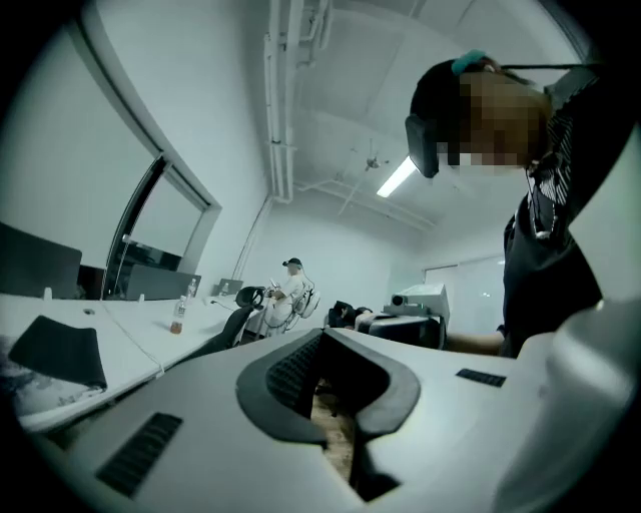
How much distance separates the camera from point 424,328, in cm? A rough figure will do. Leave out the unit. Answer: 17
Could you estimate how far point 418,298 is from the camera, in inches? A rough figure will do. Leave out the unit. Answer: 9
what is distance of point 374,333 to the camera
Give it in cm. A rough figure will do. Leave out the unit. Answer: 15
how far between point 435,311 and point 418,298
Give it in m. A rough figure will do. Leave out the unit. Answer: 0.04
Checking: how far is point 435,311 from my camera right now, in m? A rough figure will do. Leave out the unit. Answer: 0.19
